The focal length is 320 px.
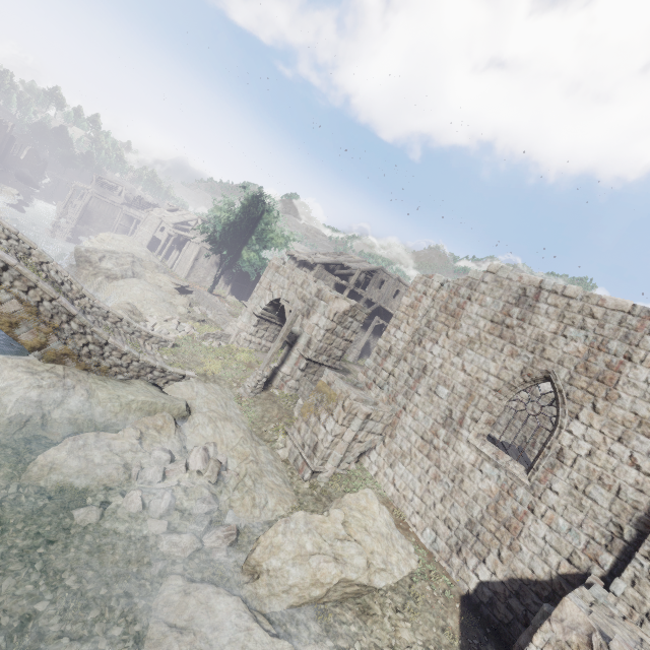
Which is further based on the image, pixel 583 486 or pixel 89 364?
pixel 89 364

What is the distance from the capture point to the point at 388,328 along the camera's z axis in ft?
47.4

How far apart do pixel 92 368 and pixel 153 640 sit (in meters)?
9.51

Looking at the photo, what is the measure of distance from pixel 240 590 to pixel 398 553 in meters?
4.03

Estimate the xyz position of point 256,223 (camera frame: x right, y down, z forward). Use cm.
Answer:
(-777, -1145, 3681)

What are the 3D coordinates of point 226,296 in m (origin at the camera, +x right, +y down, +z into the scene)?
(-12.96, -3.83, 42.97)

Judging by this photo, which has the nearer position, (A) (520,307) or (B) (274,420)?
(A) (520,307)

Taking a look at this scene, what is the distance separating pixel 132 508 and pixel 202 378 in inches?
316

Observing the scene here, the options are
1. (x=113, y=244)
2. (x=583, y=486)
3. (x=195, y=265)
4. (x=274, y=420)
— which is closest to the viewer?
(x=583, y=486)

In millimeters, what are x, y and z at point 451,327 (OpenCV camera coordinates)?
(4973, 100, 12781)

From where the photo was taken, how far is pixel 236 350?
2056cm

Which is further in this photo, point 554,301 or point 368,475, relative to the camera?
point 368,475

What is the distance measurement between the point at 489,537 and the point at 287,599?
20.3 feet

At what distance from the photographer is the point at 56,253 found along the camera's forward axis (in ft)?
109

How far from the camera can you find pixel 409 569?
8320 mm

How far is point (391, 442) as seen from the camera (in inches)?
510

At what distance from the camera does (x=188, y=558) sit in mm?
8070

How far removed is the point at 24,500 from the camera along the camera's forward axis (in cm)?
788

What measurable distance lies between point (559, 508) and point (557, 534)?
2.17 feet

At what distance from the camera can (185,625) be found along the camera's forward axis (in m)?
6.53

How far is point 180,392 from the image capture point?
13.8 metres

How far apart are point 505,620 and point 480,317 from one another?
29.4 feet

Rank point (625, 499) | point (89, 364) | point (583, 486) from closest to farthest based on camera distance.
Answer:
point (625, 499) < point (583, 486) < point (89, 364)
